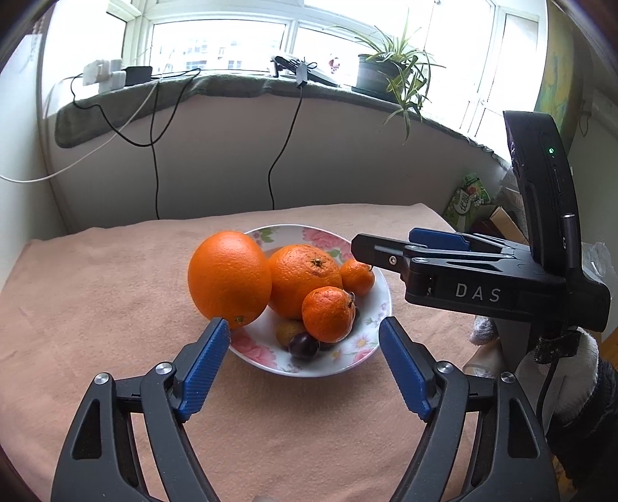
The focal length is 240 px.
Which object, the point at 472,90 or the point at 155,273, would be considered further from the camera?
the point at 472,90

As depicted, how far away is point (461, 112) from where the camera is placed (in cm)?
138.2

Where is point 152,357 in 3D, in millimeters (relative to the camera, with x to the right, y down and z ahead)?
(-136, 90, 167)

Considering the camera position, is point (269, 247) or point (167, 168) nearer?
point (269, 247)

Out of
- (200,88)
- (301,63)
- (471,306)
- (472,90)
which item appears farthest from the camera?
(472,90)

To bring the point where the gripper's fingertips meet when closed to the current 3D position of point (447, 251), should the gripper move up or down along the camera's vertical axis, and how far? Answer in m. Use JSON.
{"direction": "up", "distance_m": 0.037}

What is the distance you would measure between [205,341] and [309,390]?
0.123 metres

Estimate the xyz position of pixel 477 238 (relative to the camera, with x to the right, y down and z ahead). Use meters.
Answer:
(0.131, -0.014, 0.144)

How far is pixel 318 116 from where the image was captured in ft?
1.345

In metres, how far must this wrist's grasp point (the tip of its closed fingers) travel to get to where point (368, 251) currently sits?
0.059

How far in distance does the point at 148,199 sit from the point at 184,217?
8.8cm

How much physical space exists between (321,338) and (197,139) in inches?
15.17

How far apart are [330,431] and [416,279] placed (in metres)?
0.143

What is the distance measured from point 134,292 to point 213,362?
0.185 meters

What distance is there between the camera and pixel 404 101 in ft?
1.163

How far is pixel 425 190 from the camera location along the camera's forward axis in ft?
2.214

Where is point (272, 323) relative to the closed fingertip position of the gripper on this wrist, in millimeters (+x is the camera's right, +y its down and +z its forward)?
(-29, 27, 81)

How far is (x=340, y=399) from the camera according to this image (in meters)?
0.171

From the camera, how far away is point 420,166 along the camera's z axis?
0.595m

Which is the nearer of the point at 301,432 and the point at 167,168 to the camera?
the point at 301,432

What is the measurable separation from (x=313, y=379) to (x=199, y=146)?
403mm

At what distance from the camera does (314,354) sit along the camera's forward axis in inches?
6.58

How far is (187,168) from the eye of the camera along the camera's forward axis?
0.381 m

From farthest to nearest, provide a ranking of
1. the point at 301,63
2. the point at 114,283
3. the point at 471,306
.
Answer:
the point at 301,63
the point at 114,283
the point at 471,306

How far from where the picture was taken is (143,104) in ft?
0.844

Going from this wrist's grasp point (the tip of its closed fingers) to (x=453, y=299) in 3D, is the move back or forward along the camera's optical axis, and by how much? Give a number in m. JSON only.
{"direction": "back", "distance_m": 0.042}

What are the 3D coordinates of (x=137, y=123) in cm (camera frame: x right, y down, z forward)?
(-28.8, -23.1, 28.6)
